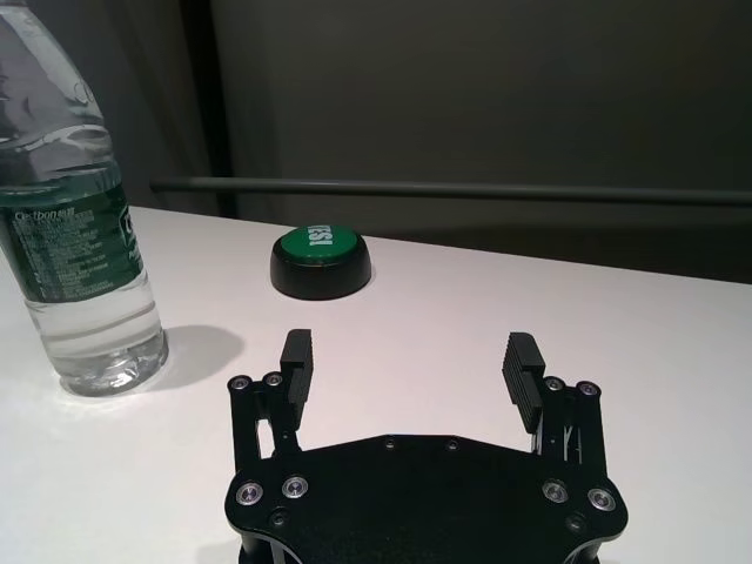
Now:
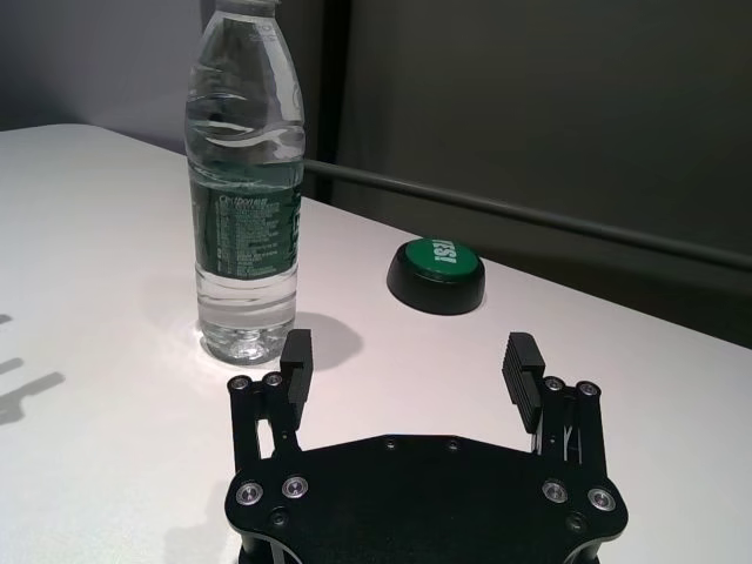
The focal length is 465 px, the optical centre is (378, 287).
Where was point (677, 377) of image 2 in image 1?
[566, 310]
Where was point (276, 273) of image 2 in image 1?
[115, 287]
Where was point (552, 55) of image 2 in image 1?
[417, 32]
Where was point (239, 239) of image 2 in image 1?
[54, 257]
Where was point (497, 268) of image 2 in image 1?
[388, 243]
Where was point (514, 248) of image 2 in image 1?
[426, 226]
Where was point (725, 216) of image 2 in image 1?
[609, 157]
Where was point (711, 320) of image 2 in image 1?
[619, 256]
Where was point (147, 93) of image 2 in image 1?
out of view
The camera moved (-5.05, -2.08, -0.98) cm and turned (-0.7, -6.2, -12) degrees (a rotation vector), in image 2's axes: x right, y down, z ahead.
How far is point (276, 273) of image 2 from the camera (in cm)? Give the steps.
Same point in image 1: (115, 287)
Lens distortion: small
With the camera's turn undone = (115, 287) rotated by (0.7, 6.2, 12) degrees = (183, 235)
Disparity in x = 183 - 276 = -93 px
Pixels from centre = 183 - 378 = -195 px
Depth = (focal length · move right - pixels from centre · move ahead) / disparity = (465 · (-5.05) - (-195) · (-0.98)) / (-93) = (-2348.25 - 191.1) / (-93) = -2539.35 / (-93) = 27.3 cm
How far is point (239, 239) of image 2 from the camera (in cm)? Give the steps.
Same point in image 1: (54, 257)
Lens distortion: small
With the camera's turn undone = (54, 257) rotated by (0.7, 6.2, 12) degrees = (136, 196)
Disparity in x = 136 - 239 = -103 px
Pixels from centre = 136 - 378 = -242 px
Depth = (focal length · move right - pixels from centre · move ahead) / disparity = (465 · (-5.05) - (-242) · (-0.98)) / (-103) = (-2348.25 - 237.16) / (-103) = -2585.41 / (-103) = 25.1 cm
